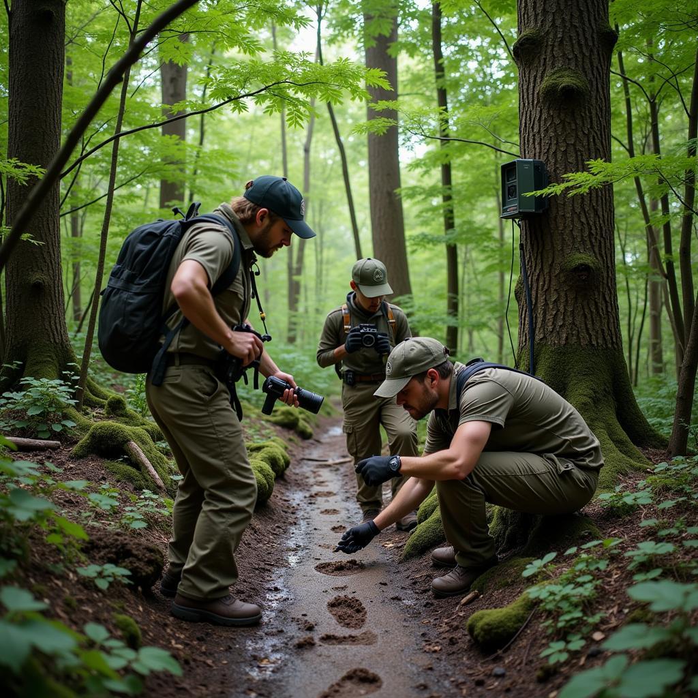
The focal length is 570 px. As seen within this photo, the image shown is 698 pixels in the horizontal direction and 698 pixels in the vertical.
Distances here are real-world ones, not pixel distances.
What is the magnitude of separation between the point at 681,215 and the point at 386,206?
6.12 m

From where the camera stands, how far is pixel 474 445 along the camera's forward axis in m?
3.12

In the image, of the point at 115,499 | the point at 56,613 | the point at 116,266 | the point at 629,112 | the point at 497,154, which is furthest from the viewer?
the point at 497,154

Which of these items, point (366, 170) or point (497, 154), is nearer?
point (497, 154)

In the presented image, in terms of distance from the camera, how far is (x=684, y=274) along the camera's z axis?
5660 mm

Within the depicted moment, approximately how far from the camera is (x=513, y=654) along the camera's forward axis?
265 cm

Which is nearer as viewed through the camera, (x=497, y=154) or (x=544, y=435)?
(x=544, y=435)

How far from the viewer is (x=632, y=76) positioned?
21.8 feet

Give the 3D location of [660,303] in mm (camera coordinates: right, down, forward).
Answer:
(7251, -1056, 13211)

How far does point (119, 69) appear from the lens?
2.36m

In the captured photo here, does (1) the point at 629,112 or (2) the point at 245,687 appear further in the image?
(1) the point at 629,112

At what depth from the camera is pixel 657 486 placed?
11.1ft

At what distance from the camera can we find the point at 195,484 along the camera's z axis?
11.0ft

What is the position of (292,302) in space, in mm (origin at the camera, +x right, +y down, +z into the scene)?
(-2163, -1749, 21547)

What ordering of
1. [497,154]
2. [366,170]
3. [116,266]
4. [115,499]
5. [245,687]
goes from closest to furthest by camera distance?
1. [245,687]
2. [116,266]
3. [115,499]
4. [497,154]
5. [366,170]

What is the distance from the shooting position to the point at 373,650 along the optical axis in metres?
2.98

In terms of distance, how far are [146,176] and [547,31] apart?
612 centimetres

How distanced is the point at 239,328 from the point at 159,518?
1705mm

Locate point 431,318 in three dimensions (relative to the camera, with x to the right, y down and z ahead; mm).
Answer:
(1376, -508, 9500)

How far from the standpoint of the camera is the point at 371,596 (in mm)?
3709

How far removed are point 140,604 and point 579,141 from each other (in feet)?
14.3

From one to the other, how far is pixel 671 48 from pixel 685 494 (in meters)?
5.01

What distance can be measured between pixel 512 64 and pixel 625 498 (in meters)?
7.46
